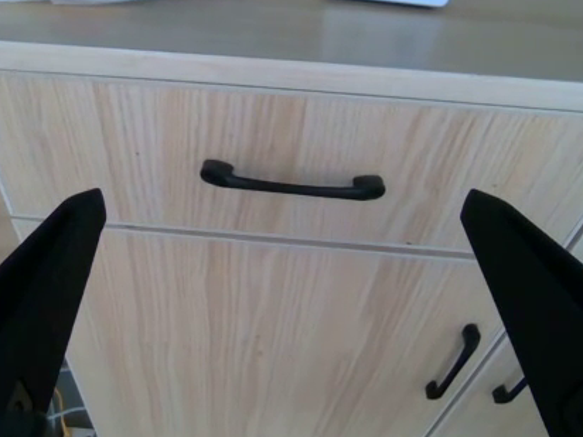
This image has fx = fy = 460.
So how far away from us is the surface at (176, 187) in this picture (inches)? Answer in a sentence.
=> The surface at (176, 187) is at a depth of 12.8 in.
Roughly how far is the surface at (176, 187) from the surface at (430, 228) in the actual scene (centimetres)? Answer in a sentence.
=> Taking depth into account, the surface at (176, 187) and the surface at (430, 228) are 18.6 cm apart.
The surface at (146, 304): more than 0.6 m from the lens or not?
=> no
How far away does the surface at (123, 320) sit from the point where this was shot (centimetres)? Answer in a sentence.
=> From the viewpoint of this photo, the surface at (123, 320) is 43.4 cm away.
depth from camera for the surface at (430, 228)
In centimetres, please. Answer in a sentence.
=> The distance from the camera to the surface at (430, 228) is 35.0 cm.
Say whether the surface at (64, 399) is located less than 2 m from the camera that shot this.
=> yes
